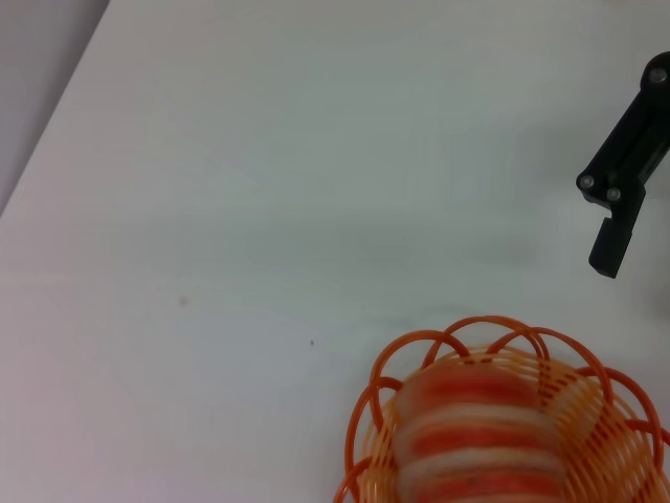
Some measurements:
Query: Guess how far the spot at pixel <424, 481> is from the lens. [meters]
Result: 0.221 meters.
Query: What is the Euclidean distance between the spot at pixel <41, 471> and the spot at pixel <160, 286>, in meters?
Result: 0.108 meters.
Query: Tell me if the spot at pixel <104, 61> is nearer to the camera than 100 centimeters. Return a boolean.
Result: True
